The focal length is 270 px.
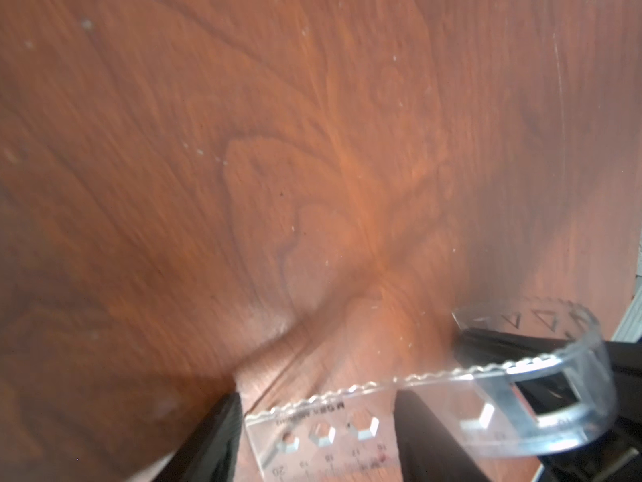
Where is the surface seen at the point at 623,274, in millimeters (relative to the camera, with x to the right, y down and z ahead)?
(369, 38, 330)

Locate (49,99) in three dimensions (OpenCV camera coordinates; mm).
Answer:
(-63, -31, 62)

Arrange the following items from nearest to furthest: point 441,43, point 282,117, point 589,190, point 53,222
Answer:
point 53,222 → point 282,117 → point 441,43 → point 589,190

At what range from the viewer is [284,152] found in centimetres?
9.2

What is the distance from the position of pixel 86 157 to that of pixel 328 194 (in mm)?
71

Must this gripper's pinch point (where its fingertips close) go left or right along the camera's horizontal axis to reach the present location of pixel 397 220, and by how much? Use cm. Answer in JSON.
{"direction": "right", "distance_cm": 3.5}

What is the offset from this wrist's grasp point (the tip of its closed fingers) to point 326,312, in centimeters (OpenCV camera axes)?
(0.2, -2.5, 1.6)

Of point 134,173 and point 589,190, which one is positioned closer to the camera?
point 134,173

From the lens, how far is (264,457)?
0.103 meters

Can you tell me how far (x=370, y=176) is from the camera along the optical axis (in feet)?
0.367

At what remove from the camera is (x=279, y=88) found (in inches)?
3.48

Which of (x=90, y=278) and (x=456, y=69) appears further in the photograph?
(x=456, y=69)

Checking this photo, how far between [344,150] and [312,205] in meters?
0.024

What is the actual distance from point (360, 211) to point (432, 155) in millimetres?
48

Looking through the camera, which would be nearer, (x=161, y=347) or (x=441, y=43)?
(x=161, y=347)

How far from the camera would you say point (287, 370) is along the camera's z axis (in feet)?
0.345

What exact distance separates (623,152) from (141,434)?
417mm

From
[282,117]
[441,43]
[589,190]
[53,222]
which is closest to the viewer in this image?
[53,222]

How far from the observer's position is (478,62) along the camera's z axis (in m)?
0.136

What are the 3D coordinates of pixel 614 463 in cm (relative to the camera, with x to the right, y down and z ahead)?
(13.2, 9.3, 11.9)

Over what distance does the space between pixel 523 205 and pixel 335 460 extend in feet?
0.593

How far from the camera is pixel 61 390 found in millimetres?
70

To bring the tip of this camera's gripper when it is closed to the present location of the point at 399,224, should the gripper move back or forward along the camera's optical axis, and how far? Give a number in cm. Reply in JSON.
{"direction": "forward", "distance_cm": 3.0}

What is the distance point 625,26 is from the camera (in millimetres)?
220

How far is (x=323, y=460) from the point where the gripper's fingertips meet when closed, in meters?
0.032

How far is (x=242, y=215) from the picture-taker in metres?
0.088
